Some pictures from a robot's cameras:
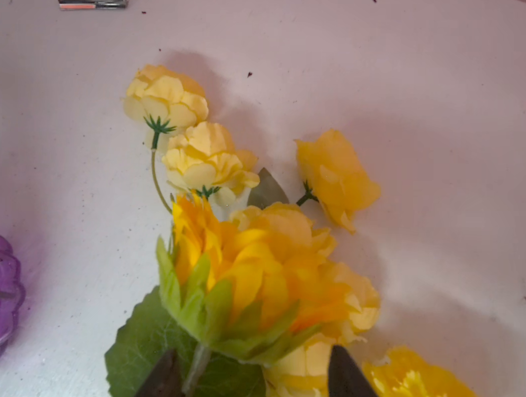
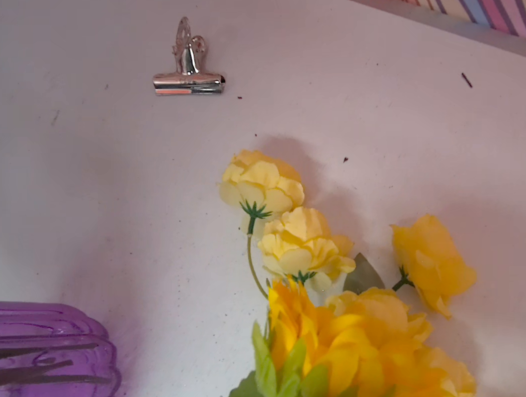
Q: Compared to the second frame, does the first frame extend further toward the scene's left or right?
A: right
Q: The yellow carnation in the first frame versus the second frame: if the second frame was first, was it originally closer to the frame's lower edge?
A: yes
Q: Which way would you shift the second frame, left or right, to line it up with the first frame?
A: left
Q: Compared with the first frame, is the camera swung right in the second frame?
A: no
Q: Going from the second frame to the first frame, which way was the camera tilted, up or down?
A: down
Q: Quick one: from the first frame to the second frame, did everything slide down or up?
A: down
